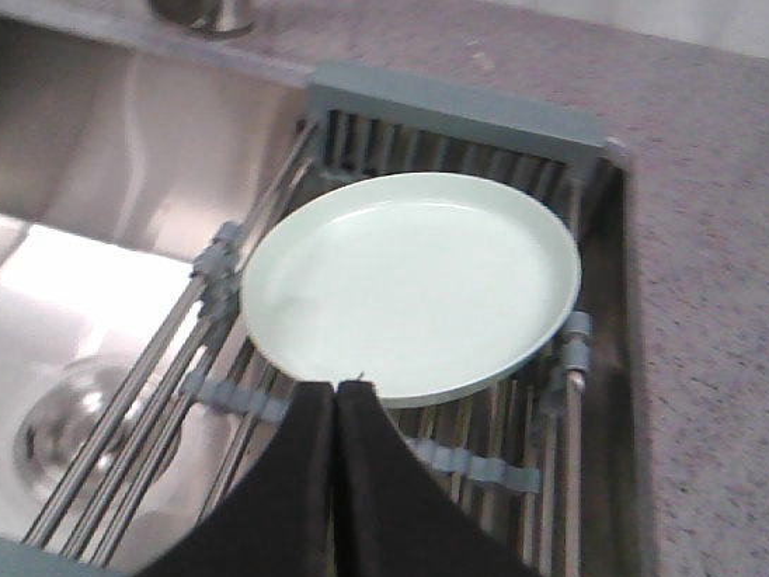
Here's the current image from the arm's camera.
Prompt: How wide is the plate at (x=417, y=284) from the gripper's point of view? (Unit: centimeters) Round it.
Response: 17cm

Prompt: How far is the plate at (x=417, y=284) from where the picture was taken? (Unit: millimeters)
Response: 386mm

